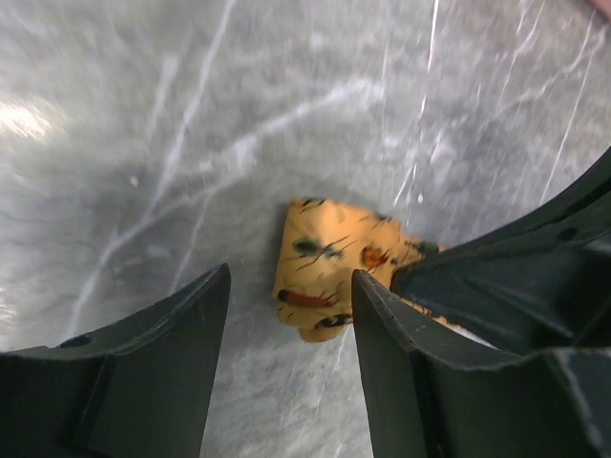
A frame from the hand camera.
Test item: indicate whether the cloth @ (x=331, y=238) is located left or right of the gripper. To reach the cloth @ (x=331, y=238), the hand has to go right.
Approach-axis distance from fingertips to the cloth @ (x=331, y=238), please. The fingertips would draw even with the cloth @ (x=331, y=238) after a forward move of 1.9 cm.
